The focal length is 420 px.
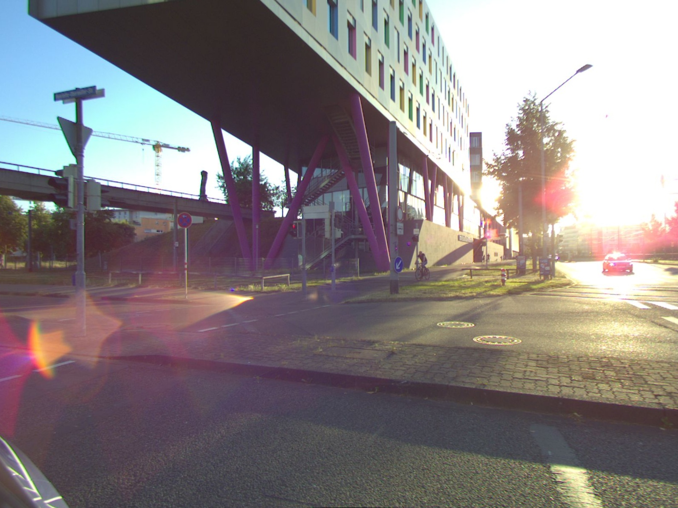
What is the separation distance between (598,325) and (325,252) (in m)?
31.5

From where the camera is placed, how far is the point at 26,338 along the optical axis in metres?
7.26

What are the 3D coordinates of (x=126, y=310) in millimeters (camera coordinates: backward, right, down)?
(-12332, -6053, 1583)

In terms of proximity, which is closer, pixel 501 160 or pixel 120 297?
pixel 120 297

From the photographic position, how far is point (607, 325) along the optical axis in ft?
23.7

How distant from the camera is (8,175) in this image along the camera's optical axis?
2882cm

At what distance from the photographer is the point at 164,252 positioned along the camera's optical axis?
53888mm

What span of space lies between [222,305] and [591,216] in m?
28.1

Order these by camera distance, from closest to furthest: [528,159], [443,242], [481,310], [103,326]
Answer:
[103,326]
[481,310]
[528,159]
[443,242]

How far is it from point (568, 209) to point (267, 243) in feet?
99.1

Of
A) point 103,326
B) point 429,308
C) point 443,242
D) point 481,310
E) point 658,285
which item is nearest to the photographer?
point 103,326

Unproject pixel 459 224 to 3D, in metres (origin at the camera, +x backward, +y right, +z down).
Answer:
(-65.91, 19.01, -4.53)

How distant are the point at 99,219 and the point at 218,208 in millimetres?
11999

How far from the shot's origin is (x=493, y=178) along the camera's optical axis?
105 feet

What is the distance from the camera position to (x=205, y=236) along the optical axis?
181ft

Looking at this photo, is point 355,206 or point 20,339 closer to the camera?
point 20,339

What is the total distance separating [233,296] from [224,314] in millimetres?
7032

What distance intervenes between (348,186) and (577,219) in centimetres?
1819

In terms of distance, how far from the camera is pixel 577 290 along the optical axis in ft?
49.2

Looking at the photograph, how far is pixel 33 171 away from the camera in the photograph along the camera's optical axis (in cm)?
3035

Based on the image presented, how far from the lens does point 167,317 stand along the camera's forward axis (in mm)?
10317

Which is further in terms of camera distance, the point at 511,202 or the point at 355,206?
the point at 355,206

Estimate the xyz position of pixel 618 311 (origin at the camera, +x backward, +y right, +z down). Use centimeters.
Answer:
(-895, 607, 121)
